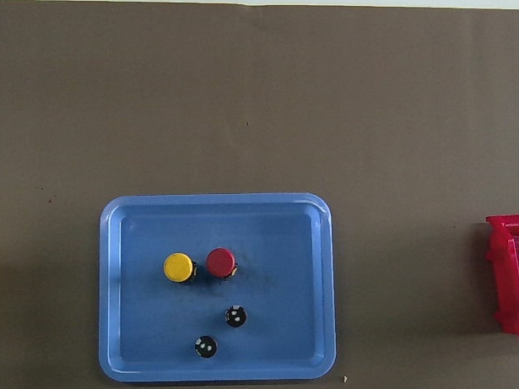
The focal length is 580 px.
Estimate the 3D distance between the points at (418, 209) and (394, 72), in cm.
21.5
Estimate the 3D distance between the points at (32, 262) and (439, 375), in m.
0.617
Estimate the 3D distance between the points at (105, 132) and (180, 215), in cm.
17.4
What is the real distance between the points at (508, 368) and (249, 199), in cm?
44.8
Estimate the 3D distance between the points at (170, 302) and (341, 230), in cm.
27.3
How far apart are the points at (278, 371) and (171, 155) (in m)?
0.357
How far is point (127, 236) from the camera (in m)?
0.854
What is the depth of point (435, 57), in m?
0.889
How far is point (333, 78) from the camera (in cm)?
88.6
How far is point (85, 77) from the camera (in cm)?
88.7
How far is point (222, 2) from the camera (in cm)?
90.1
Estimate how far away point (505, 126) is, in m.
0.878
